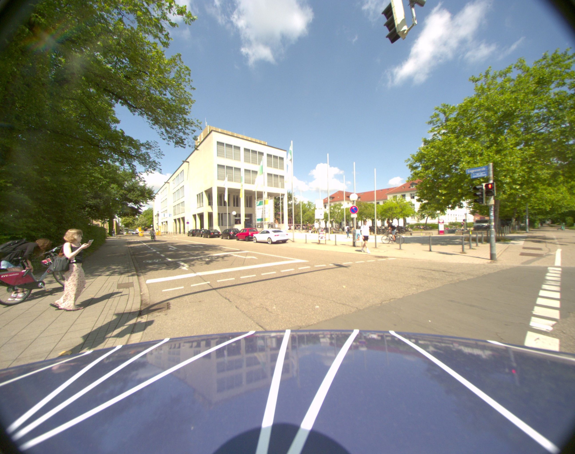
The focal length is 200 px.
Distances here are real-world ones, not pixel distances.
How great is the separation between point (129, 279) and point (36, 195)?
5602 mm

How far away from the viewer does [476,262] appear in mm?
8107

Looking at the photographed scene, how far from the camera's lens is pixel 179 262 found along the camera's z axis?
33.4 ft

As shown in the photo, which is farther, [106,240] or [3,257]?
[106,240]

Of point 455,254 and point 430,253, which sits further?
point 430,253

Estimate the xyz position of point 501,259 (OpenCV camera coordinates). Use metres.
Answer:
(8.83, 1.25, 8.39)

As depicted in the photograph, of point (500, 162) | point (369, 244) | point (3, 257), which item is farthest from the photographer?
point (369, 244)

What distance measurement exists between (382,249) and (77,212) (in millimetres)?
16147

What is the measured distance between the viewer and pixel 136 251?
640 inches

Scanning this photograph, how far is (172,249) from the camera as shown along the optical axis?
16.4 metres

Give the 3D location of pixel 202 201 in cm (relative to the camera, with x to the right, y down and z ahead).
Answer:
(-1828, -585, 4305)

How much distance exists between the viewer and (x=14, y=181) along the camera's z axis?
22.7 feet

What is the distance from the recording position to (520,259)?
836 cm

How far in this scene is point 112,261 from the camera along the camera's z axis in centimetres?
1092

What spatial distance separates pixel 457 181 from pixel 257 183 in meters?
18.2

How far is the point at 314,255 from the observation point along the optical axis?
1150 centimetres

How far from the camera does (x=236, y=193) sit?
44.7m

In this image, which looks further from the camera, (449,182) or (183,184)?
(183,184)

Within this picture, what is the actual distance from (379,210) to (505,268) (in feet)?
108

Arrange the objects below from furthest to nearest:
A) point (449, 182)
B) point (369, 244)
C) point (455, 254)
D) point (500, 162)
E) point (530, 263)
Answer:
point (369, 244), point (449, 182), point (500, 162), point (455, 254), point (530, 263)

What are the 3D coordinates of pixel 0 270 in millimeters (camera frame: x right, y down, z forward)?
(-6106, 871, 4286)

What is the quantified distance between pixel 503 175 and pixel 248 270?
1504 centimetres

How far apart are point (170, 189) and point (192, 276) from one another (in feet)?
240
